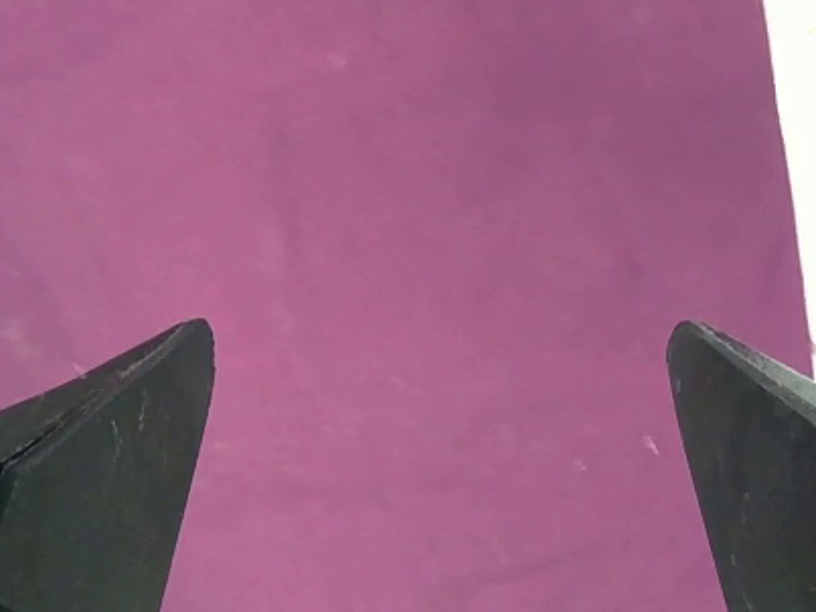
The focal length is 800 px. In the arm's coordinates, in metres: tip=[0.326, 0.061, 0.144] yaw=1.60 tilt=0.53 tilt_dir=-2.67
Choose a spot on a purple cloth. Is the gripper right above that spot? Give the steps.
Purple cloth: pixel (357, 55)
Going straight down, the gripper lands at: (541, 147)
Gap right in the picture ≈ -0.064 m
Gap up in the picture ≈ 0.029 m
Picture right, in the arm's axes = (cos(yaw), sin(yaw)) = (cos(1.60), sin(1.60)) = (-0.029, 1.000)
Picture up, in the arm's axes = (-sin(yaw), cos(yaw)) = (-1.000, -0.029)
Move = gap right × picture right + gap up × picture up = -0.064 × (-0.029, 1.000) + 0.029 × (-1.000, -0.029) = (-0.027, -0.065) m
New position = tip + move = (0.326, 0.061) + (-0.027, -0.065) = (0.299, -0.004) m
Length of the move = √((-0.027)² + (-0.065)²) = 0.070 m
Lined up (within 0.02 m)? 0.070 ≥ 0.02, so no
